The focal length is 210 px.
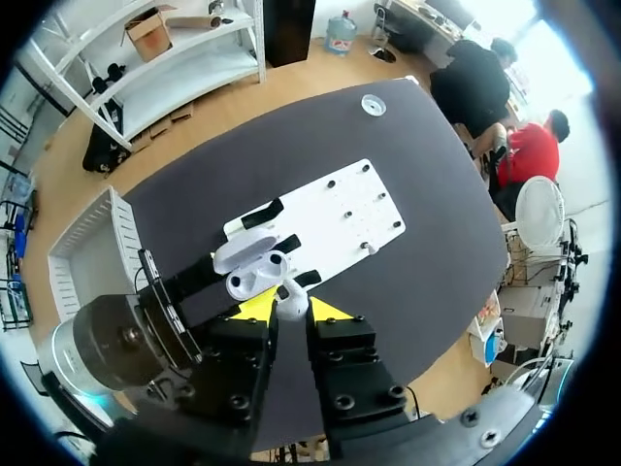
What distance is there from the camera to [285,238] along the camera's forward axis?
0.333 m

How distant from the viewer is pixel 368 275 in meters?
0.341

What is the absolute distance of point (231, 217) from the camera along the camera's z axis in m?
0.338

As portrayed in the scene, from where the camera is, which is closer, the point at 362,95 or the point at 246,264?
the point at 246,264

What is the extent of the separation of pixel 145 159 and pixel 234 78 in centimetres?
84.6

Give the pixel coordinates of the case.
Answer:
(254, 274)

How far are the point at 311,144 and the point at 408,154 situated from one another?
0.223m

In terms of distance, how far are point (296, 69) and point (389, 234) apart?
63.95 inches

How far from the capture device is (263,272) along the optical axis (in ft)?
0.467

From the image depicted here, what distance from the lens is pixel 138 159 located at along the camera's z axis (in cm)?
108.5

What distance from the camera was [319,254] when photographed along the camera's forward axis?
33.4 cm

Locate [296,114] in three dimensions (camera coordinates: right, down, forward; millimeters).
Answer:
(-5, -236, 385)

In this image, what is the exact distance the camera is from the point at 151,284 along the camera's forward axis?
13.3 cm

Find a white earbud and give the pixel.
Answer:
(291, 296)

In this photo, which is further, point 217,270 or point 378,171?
point 378,171

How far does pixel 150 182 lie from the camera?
336 millimetres

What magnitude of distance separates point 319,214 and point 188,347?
0.277 meters

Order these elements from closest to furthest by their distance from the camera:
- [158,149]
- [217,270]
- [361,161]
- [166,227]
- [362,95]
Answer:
[217,270]
[166,227]
[361,161]
[362,95]
[158,149]

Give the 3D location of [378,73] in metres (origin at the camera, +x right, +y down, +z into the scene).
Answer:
(0.748, -1.431, 1.408)
